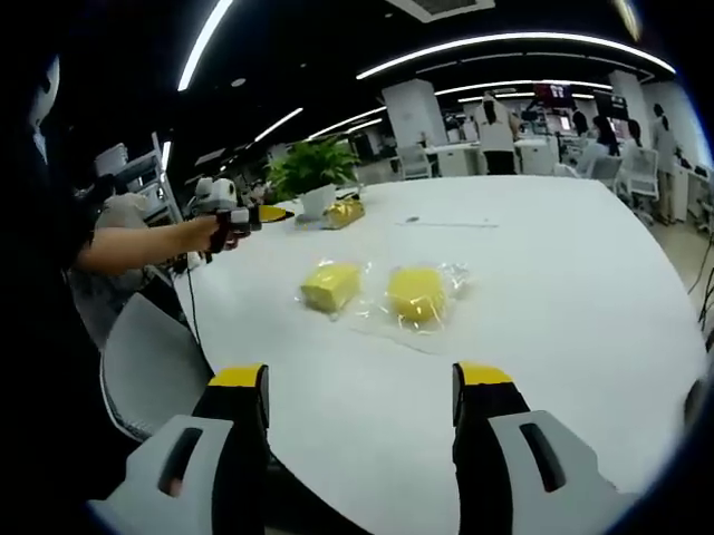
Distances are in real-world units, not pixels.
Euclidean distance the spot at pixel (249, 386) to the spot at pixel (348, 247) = 525 mm
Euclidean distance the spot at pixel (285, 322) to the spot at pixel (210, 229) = 221 mm
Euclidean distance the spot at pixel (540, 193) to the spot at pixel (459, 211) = 321 mm
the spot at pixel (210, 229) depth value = 370 mm
